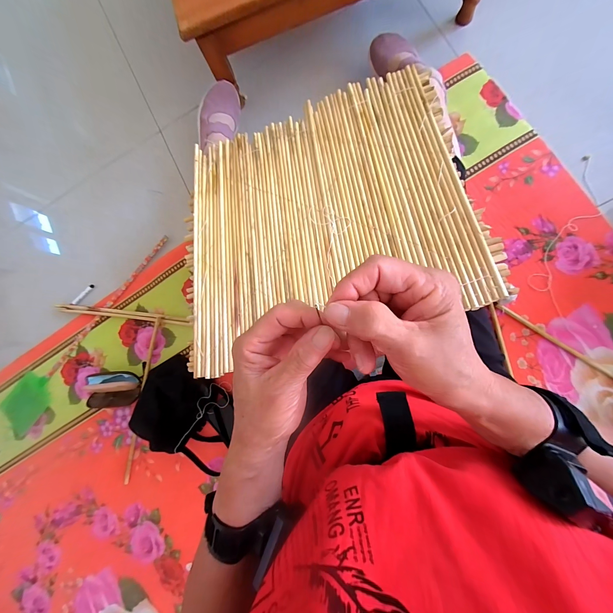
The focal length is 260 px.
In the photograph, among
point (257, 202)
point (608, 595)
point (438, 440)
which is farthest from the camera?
point (257, 202)

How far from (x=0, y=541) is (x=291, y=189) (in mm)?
1302

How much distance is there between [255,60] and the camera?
0.741 meters

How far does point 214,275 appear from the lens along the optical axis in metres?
0.490

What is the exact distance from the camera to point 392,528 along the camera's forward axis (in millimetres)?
189

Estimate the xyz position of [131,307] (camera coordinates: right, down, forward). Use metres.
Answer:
(-0.526, 0.003, 0.776)

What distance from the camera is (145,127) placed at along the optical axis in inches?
31.47

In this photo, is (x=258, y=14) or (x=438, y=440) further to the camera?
(x=258, y=14)

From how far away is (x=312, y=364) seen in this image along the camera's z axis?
0.190 meters

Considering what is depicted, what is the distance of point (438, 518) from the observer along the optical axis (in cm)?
18.6

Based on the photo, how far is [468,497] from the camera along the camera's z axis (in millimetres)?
191

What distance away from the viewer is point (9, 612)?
748 millimetres

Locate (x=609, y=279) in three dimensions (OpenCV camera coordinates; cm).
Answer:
(69.2, -6.1, 59.1)

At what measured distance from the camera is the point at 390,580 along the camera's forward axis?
0.549ft

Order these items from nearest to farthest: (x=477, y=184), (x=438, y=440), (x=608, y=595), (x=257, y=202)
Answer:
(x=608, y=595) → (x=438, y=440) → (x=257, y=202) → (x=477, y=184)

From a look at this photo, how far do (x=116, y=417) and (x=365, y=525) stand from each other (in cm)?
82.9

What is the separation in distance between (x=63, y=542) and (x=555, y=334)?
1.423 m

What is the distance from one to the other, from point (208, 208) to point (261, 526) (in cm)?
53.2

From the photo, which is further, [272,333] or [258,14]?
[258,14]

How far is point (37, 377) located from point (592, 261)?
1557 millimetres

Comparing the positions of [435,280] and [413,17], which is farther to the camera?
[413,17]

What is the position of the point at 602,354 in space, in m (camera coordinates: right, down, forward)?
(0.681, 0.111, 0.594)

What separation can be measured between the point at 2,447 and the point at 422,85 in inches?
56.92
